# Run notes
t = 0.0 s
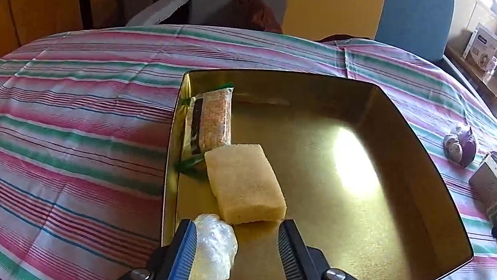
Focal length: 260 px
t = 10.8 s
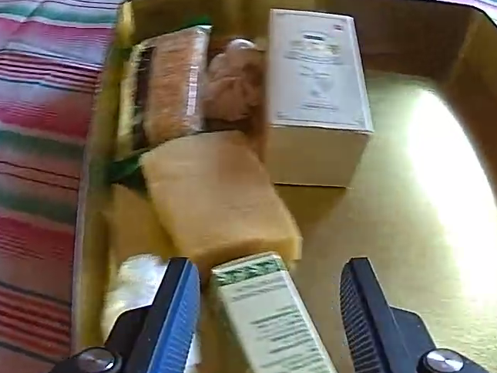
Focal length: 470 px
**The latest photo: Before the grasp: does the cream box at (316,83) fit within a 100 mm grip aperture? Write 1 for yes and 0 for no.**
1

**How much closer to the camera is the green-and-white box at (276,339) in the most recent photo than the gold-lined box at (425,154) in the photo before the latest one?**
60 mm

